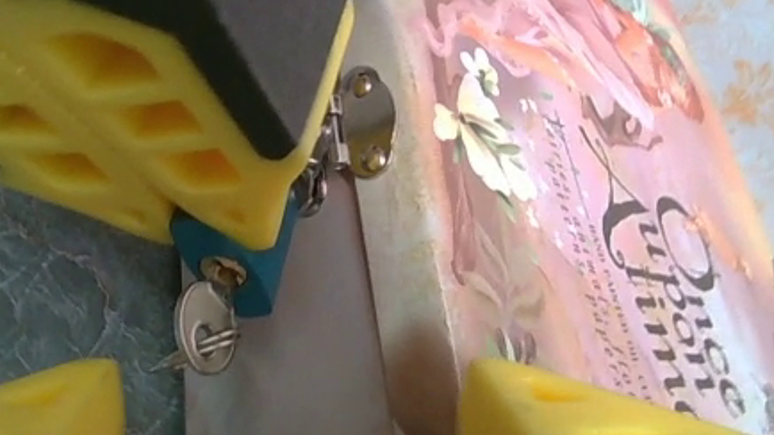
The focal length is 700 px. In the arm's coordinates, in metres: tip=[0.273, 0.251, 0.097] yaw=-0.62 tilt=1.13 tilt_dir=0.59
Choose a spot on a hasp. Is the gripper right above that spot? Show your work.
Hasp: pixel (364, 122)
Where the gripper would land: (292, 392)
Error right in the image ≈ 0.019 m
Error up in the image ≈ 0.052 m
Image right, in the arm's axes = (cos(yaw), sin(yaw)) = (cos(-0.62), sin(-0.62)) = (0.814, -0.581)
Image up, in the arm's axes = (-sin(yaw), cos(yaw)) = (0.581, 0.814)
Move = error right × image right + error up × image up = 0.019 × (0.814, -0.581) + 0.052 × (0.581, 0.814) = (0.046, 0.031) m
Goal = tip + move = (0.273, 0.251) + (0.046, 0.031) = (0.319, 0.282) m
Distance to move = √(0.046² + 0.031²) = 0.055 m
Lined up (within 0.02 m)? 0.055 ≥ 0.02, so no
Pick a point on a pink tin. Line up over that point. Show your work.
Pink tin: pixel (550, 65)
Where the gripper would land: (292, 392)
Error right in the image ≈ 0.084 m
Error up in the image ≈ 0.092 m
Image right, in the arm's axes = (cos(yaw), sin(yaw)) = (cos(-0.62), sin(-0.62)) = (0.814, -0.581)
Image up, in the arm's axes = (-sin(yaw), cos(yaw)) = (0.581, 0.814)
Move = error right × image right + error up × image up = 0.084 × (0.814, -0.581) + 0.092 × (0.581, 0.814) = (0.122, 0.026) m
Goal = tip + move = (0.273, 0.251) + (0.122, 0.026) = (0.395, 0.277) m
Distance to move = √(0.122² + 0.026²) = 0.125 m
Lined up before moving (within 0.02 m)? 0.125 ≥ 0.02, so no
